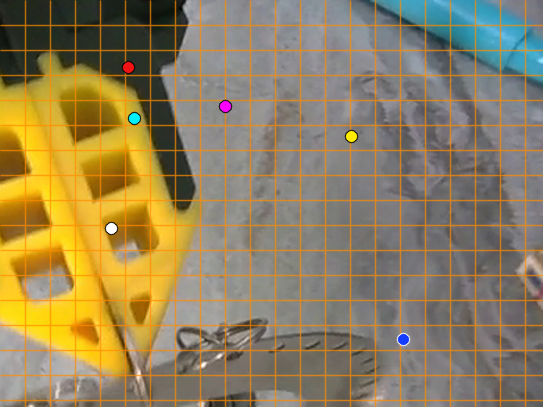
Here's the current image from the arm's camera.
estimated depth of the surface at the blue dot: 32 cm.
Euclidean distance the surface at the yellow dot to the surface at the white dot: 29 cm.
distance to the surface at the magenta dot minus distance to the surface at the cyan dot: 29 cm.
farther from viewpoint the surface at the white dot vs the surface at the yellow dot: The surface at the yellow dot.
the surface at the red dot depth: 13 cm.
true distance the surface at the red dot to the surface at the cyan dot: 1 cm.
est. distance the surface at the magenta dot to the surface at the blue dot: 18 cm.
